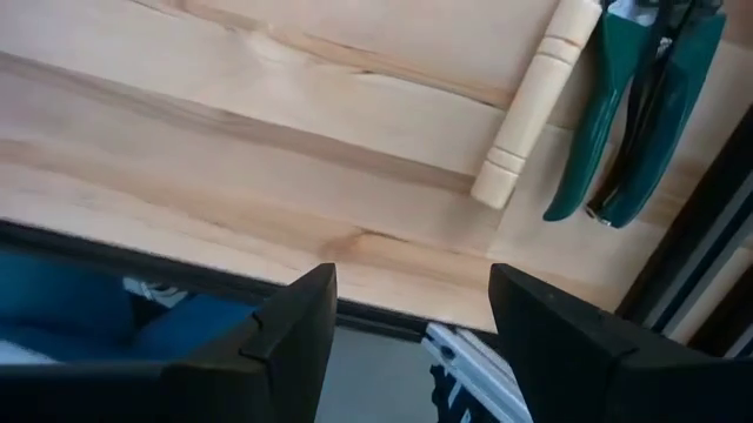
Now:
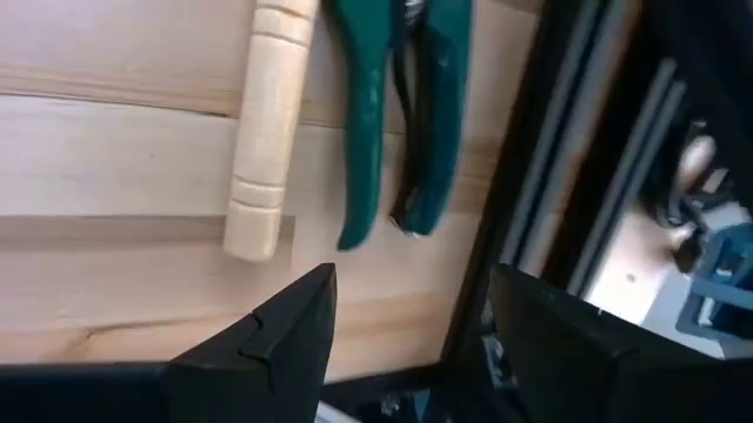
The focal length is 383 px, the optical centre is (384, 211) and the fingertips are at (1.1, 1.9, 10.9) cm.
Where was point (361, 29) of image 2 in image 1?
[616, 58]
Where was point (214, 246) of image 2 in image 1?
[455, 195]
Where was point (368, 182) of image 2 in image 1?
[582, 175]
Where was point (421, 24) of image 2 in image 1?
[666, 58]
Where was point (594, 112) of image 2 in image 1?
out of view
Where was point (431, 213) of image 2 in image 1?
[626, 210]
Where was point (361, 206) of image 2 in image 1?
[571, 191]
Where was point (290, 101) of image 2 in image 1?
[550, 102]
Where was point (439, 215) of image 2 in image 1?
[632, 216]
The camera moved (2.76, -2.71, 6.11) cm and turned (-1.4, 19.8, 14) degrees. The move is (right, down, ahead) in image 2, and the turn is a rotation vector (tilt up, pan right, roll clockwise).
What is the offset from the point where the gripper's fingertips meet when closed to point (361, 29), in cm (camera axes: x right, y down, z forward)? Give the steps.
In image 1: (616, 58)
Lens distortion: small
Without the rotation = (616, 58) rotated by (1.4, -19.8, -14) degrees = (426, 34)
Parallax in x = 426 - 361 = 65 px
Pixels from centre = 426 - 384 = 42 px
Depth = (focal length · move right - pixels from centre · move ahead) / parallax = (383 · 2.76 - 42 · 6.11) / 65 = (1057.08 - 256.62) / 65 = 800.46 / 65 = 12.3 cm
Right of the camera = (x - centre x) · depth / focal length = (361 - 384) · 12.3 / 383 = -0.7 cm
Down from the camera = (y - centre y) · depth / focal length = (29 - 211) · 12.3 / 383 = -5.8 cm
From the fingertips = (right, down, depth) - fingertips = (-0.7, -5.8, 12.3) - (1.1, 1.9, 10.9) = (-1.8, -7.7, 1.4) cm
If I closed now, would that point be between the fingertips? no
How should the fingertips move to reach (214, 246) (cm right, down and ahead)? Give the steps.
In image 1: (455, 195)
Lens distortion: small
Without the rotation = (455, 195) rotated by (1.4, -19.8, -14) degrees = (315, 185)
Parallax in x = 315 - 214 = 101 px
Pixels from centre = 315 - 384 = -69 px
Depth = (focal length · move right - pixels from centre · move ahead) / parallax = (383 · 2.76 - (-69) · 6.11) / 101 = (1057.08 - (-421.59)) / 101 = 1478.67 / 101 = 14.6 cm
Right of the camera = (x - centre x) · depth / focal length = (214 - 384) · 14.6 / 383 = -6.5 cm
Down from the camera = (y - centre y) · depth / focal length = (246 - 211) · 14.6 / 383 = 1.3 cm
From the fingertips = (right, down, depth) - fingertips = (-6.5, 1.3, 14.6) - (1.1, 1.9, 10.9) = (-7.6, -0.6, 3.7) cm
If I closed now, would that point be between the fingertips? no
